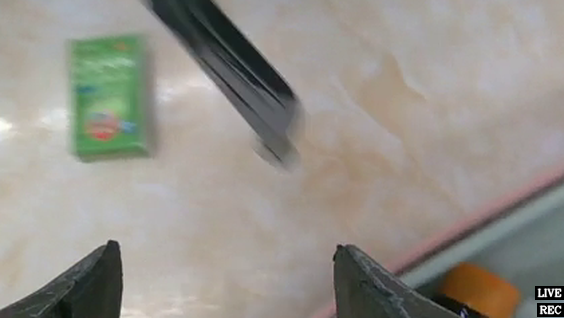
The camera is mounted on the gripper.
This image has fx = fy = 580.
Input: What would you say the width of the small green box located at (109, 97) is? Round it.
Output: Just about 0.04 m.
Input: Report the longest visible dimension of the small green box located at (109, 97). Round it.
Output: Probably 0.06 m.
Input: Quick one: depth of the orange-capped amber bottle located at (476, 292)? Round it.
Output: 0.22 m from the camera.
